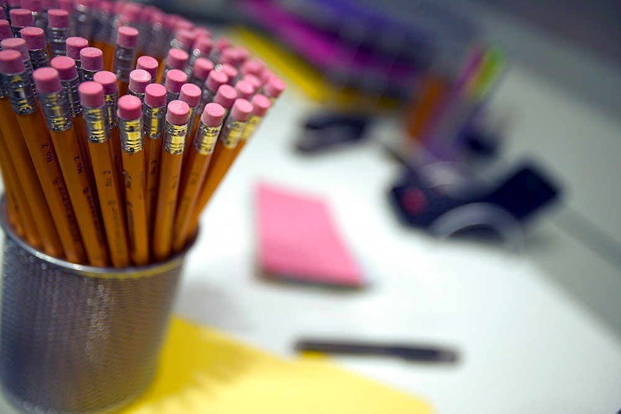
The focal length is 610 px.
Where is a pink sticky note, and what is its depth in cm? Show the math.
Location: (301, 239)
Opposite edges: (258, 197), (359, 285)
Span in the image = sqrt((359 - 258)^2 + (285 - 197)^2) = 134 px
Actual span ≈ 10.5 cm
Depth = focal length * actual span / span in the image = 610 * 10.5 / 134 = 47.8 cm
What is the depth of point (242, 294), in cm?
41.8
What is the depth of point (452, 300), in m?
0.474
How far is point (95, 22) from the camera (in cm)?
31.0
